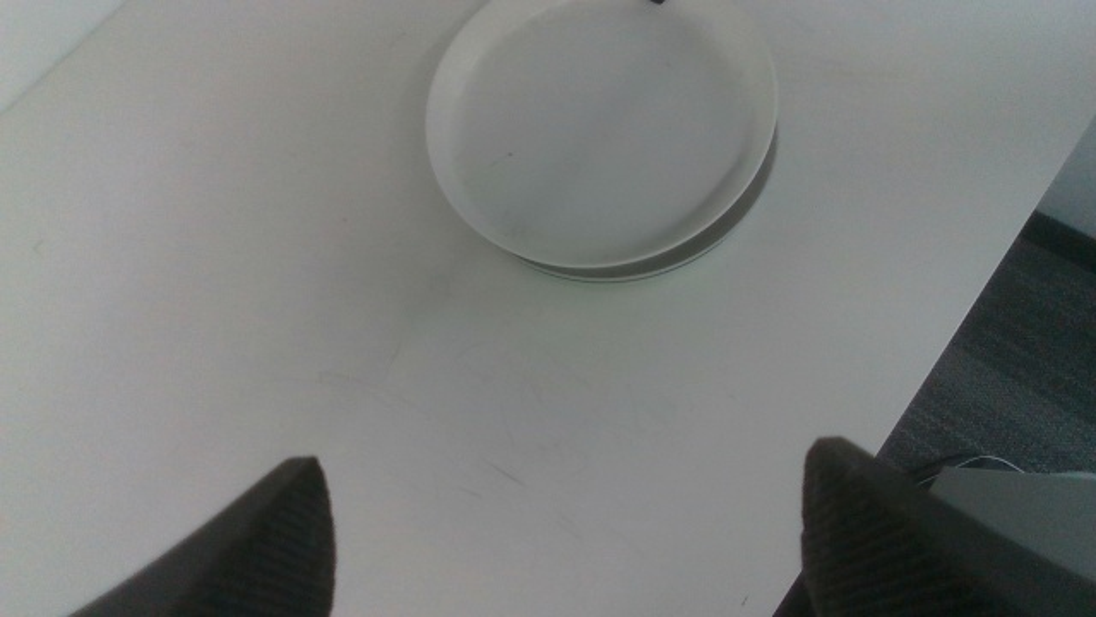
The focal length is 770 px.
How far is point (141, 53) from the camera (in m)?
0.570
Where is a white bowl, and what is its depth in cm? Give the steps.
Location: (603, 103)
Endpoints: (427, 138), (771, 138)
Size in the image = 771 - 427 = 344 px
Physical size: about 19.9 cm
Distance = focal length * physical size / size in the image = 770 * 19.9 / 344 = 44.5 cm
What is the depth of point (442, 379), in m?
0.419
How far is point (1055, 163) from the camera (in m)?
0.414
